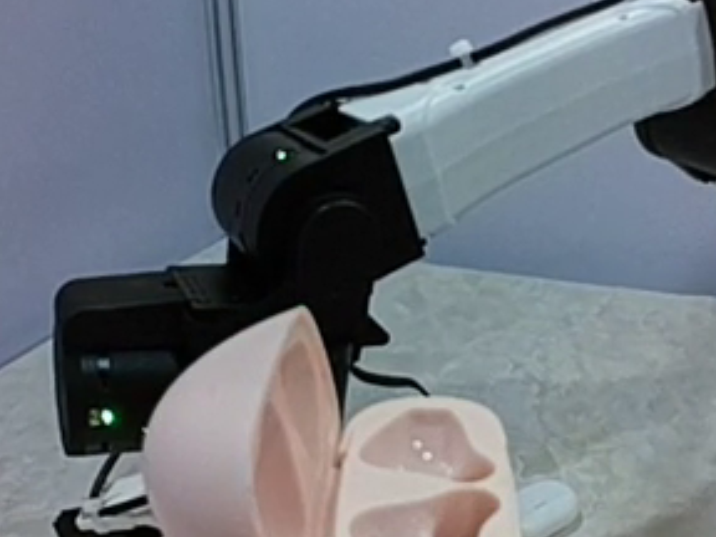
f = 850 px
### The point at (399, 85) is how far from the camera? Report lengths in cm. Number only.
36.2

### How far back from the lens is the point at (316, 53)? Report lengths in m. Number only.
1.008

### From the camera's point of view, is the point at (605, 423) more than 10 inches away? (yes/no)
yes

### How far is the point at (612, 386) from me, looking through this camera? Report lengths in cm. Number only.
67.4

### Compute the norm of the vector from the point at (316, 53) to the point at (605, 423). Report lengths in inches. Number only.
23.3

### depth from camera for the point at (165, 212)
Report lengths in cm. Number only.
100.8

